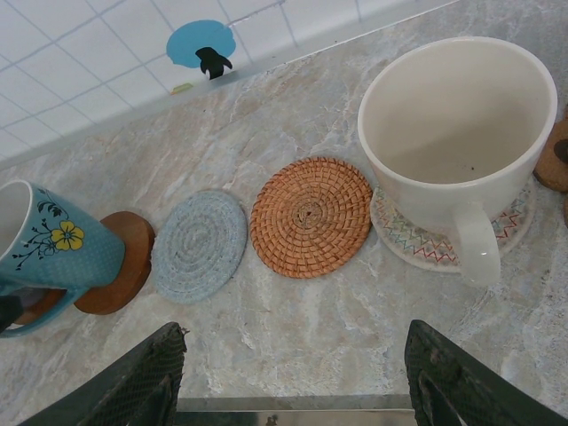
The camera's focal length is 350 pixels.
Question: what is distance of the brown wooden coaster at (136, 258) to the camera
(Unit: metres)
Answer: 0.340 metres

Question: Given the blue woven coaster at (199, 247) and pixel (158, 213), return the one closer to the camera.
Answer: The blue woven coaster at (199, 247)

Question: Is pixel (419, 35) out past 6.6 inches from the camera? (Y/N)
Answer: Y

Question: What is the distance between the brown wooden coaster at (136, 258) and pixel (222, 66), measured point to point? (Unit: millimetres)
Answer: 265 millimetres

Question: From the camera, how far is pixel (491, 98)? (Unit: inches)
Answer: 7.1 inches

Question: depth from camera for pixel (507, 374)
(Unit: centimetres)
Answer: 19.3 centimetres

